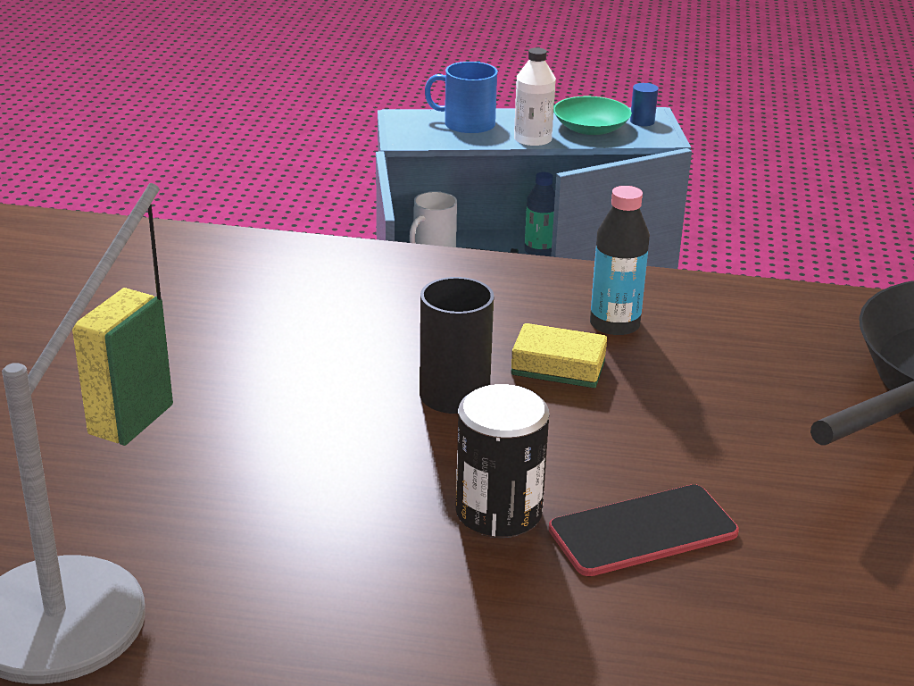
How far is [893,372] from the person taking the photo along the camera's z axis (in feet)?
4.372

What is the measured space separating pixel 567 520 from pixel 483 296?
0.247 metres

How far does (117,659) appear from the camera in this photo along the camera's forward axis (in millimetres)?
1040

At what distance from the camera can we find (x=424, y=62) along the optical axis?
4749 millimetres

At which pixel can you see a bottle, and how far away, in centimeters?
[620,265], 140.9 centimeters

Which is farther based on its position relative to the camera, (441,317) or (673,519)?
(441,317)

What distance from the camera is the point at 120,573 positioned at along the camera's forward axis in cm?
110.0

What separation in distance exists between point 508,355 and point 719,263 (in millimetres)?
2260

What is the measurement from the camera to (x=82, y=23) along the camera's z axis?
197.13 inches

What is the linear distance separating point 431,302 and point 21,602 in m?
0.463

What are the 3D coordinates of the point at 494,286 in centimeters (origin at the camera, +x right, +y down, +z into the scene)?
(4.2, -6.2, 153.4)

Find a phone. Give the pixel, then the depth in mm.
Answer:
(642,530), 1169 mm

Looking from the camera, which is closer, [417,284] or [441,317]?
[441,317]

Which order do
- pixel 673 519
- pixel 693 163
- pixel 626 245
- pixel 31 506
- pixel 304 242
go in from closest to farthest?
pixel 31 506 < pixel 673 519 < pixel 626 245 < pixel 304 242 < pixel 693 163

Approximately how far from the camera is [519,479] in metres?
1.135

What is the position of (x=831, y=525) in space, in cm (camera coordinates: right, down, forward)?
(31.9, 15.5, 119.3)

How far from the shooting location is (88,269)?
154.5cm

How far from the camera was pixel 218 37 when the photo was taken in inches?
193.40

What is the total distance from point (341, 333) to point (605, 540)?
412 mm
